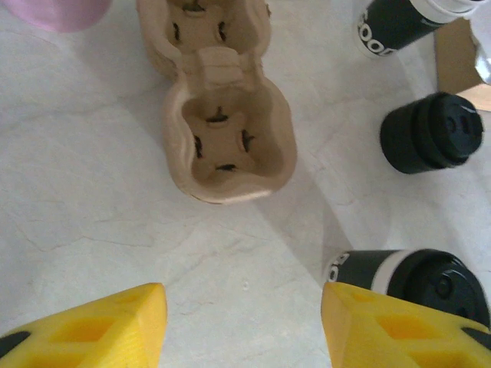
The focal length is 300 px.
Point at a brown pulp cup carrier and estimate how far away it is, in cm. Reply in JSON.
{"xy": [230, 139], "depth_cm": 28.6}
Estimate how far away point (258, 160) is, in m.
0.281
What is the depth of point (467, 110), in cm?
34.0
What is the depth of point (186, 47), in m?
0.280
